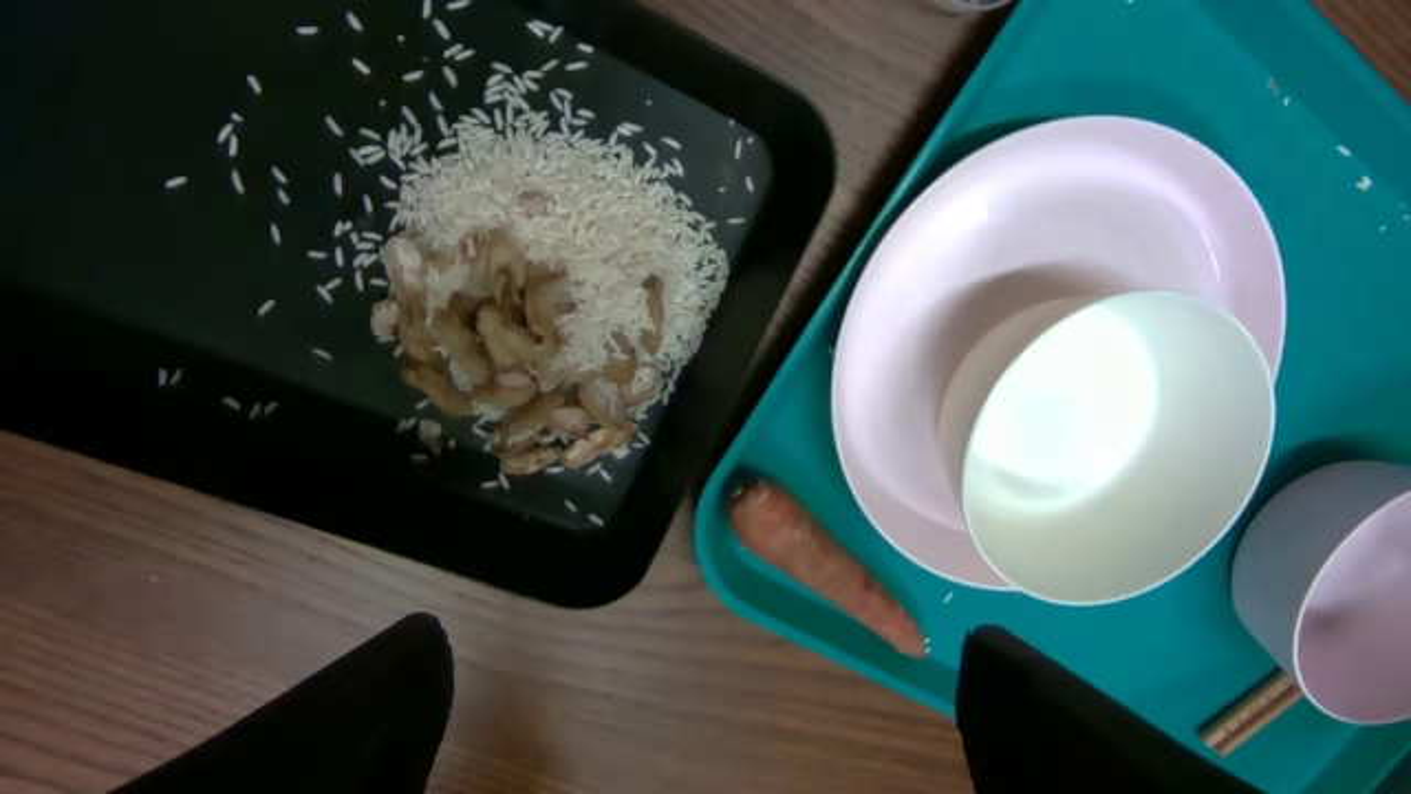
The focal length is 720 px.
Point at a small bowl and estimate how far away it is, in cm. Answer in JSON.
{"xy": [1125, 422], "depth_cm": 29.4}
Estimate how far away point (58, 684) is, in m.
0.274
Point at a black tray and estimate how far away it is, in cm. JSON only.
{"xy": [144, 267], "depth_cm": 23.3}
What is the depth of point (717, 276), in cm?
26.1
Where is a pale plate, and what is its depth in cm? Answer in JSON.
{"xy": [1094, 208], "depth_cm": 26.8}
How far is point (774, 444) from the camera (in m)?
0.284
